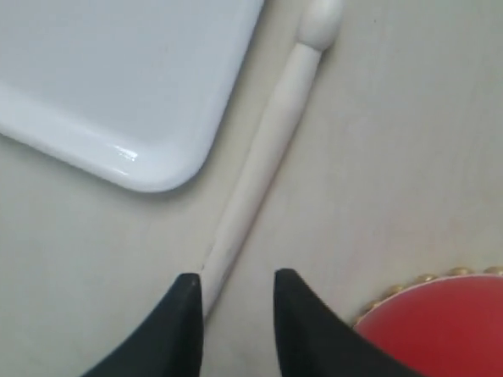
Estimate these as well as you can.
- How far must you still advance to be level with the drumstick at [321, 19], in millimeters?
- Approx. 59 millimeters
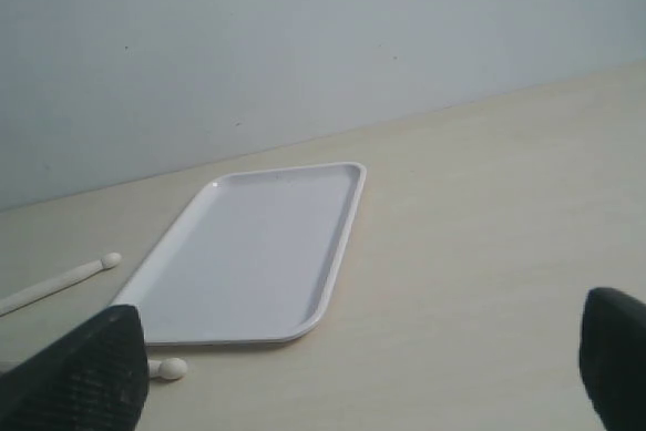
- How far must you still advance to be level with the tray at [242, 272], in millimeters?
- Approx. 330 millimeters
